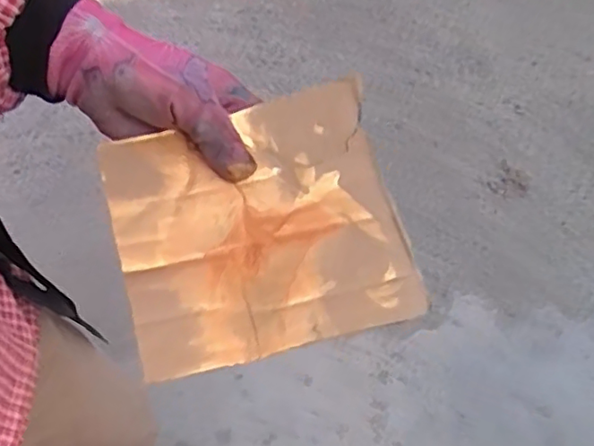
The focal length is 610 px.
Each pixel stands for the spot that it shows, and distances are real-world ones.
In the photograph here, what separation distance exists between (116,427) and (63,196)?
972mm

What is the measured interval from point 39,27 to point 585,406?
120.6cm

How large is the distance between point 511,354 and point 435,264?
0.779 ft

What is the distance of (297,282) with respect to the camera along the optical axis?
0.325 m

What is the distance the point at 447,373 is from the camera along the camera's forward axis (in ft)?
3.984

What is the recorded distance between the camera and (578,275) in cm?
138.0

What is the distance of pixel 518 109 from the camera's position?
5.348 feet

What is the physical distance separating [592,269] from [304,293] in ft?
4.106

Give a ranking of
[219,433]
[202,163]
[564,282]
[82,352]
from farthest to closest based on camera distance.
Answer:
1. [564,282]
2. [219,433]
3. [82,352]
4. [202,163]

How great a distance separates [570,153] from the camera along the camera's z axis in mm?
1581

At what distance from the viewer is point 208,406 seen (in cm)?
118.9

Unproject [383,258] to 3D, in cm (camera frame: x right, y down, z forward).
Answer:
(4.7, 2.0, 33.8)

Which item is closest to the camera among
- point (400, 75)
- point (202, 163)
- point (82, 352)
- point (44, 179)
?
point (202, 163)

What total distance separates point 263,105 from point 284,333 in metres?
0.133

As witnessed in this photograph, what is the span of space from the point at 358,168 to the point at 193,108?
101 mm

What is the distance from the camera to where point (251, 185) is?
34.4 cm

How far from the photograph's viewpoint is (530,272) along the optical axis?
1.363 meters

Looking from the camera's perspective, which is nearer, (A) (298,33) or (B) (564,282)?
(B) (564,282)

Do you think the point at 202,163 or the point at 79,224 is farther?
the point at 79,224

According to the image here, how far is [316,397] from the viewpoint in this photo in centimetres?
119.6

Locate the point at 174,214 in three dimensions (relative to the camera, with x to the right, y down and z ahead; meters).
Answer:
(-0.067, -0.005, 0.327)

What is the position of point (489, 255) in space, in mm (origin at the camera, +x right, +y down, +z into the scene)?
(427, 72, 1385)

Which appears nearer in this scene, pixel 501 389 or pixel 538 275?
pixel 501 389
